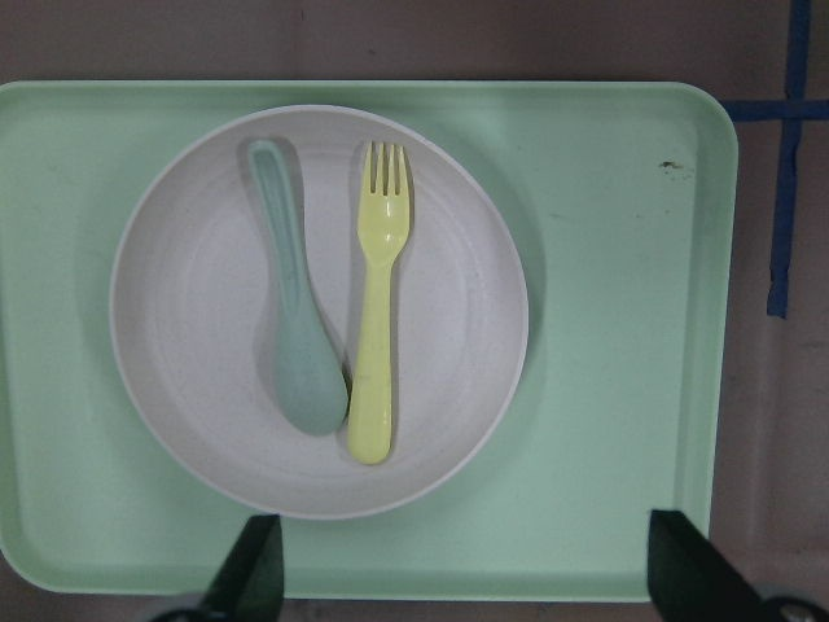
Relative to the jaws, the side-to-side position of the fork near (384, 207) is 29 mm left.
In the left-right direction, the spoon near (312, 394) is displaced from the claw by 66 mm left.
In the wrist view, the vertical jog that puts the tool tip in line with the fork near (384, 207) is 94 mm up.
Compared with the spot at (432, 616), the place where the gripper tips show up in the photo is higher.
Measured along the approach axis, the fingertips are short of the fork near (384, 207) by 137 mm.
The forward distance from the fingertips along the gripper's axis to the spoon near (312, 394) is 145 mm.
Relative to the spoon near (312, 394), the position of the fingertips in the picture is lower.
